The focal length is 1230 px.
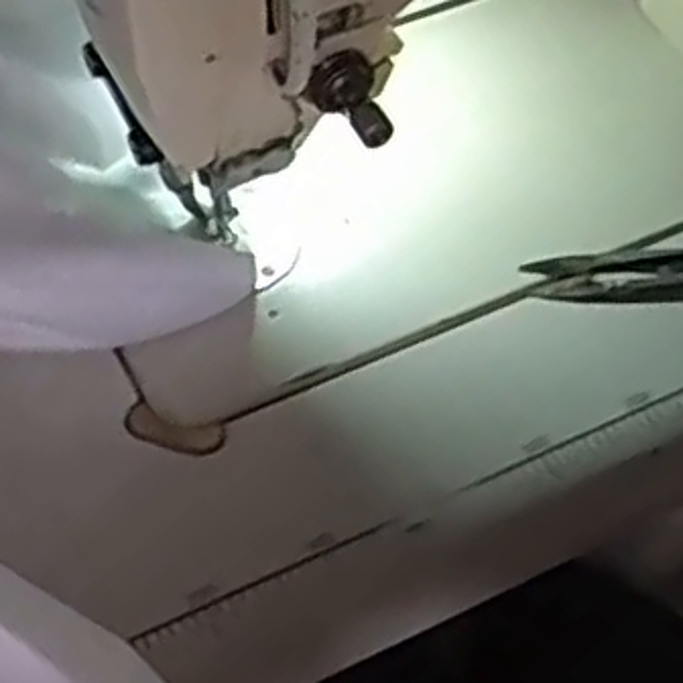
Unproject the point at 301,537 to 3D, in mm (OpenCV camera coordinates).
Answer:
(-20, 97, 605)

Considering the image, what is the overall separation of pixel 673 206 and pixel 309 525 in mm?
296

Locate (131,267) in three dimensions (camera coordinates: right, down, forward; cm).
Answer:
(-8.7, -3.0, 50.9)

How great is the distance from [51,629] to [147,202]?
0.212 metres

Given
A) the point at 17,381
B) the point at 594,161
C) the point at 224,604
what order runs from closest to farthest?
the point at 224,604
the point at 17,381
the point at 594,161

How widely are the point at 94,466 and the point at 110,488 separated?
1.4 centimetres

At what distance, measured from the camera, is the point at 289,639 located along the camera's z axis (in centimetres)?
47.7

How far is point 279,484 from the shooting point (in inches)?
23.39

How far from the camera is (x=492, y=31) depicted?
2.303ft

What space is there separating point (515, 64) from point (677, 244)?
175 mm

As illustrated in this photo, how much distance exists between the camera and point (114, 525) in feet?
1.991

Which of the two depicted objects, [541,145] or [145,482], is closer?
[145,482]

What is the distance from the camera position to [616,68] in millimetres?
697

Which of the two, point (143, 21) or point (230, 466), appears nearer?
point (143, 21)

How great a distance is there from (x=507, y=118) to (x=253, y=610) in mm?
363

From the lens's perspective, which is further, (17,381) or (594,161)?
(594,161)

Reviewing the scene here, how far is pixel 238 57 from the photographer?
43.4 centimetres

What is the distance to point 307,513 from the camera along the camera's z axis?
0.598 m

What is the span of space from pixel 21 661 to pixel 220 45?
0.698 ft

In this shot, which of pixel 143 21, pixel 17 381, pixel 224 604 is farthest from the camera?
pixel 17 381

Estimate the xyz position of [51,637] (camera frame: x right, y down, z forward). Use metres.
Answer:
(-0.106, 0.108, 0.444)

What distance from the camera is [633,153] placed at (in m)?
0.713

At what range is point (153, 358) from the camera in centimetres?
56.4
